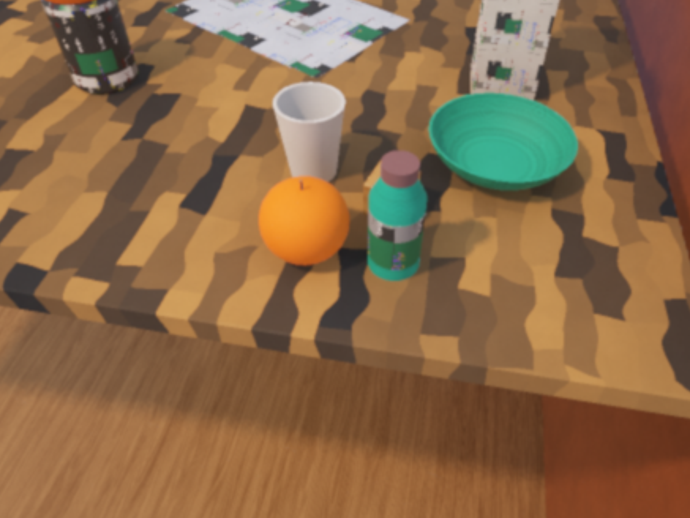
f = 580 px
Operator: Which is at less depth: the jar at pixel x=89, y=29 or the surface at x=198, y=19?
Robot: the jar at pixel x=89, y=29
Operator: What's the depth to the bowl at pixel x=502, y=141? Answer in meters.
Robot: 0.635 m
Operator: Please tell me whether the surface at x=275, y=5 or the surface at x=292, y=247 is farther from the camera.
Robot: the surface at x=275, y=5
Operator: Say how much deeper the surface at x=272, y=30 sits than the surface at x=525, y=108. Answer in meters.
Robot: 0.184 m
Operator: I want to know how far the surface at x=310, y=86 is from the camera. Answer in meters.
Robot: 0.569 m
Operator: Using depth, how far is the jar at pixel x=89, y=29 from the bowl at pixel x=502, y=141? Answer in meters.
Robot: 0.475 m
